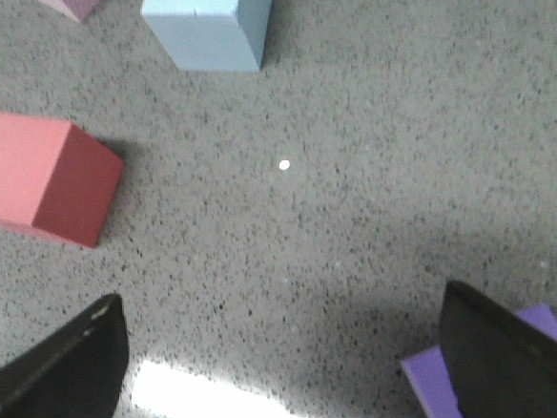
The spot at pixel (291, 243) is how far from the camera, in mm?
281 mm
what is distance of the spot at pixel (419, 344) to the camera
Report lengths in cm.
25.2 cm
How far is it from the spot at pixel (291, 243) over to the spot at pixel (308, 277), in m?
0.022 m
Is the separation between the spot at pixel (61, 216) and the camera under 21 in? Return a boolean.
true
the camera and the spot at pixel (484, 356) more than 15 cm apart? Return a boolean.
false
